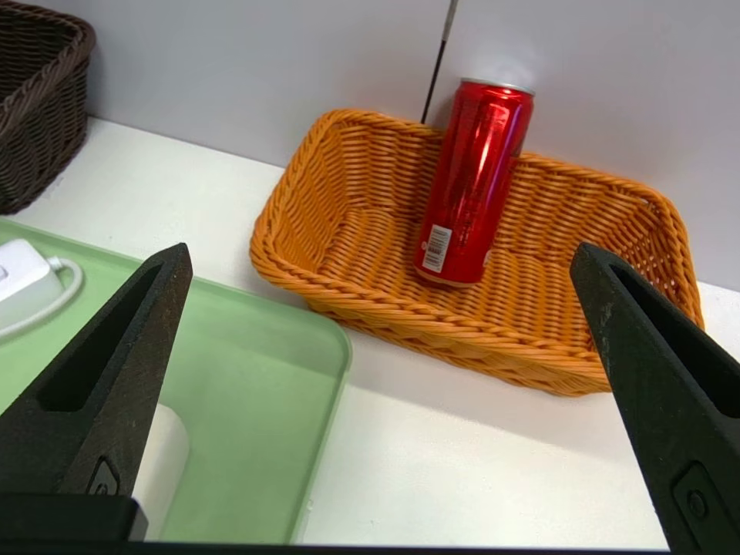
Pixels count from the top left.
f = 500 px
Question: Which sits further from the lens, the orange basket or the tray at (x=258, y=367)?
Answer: the tray

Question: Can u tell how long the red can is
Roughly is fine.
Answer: about 0.15 metres

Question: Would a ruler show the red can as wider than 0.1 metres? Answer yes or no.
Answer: no

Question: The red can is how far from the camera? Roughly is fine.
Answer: about 0.34 metres

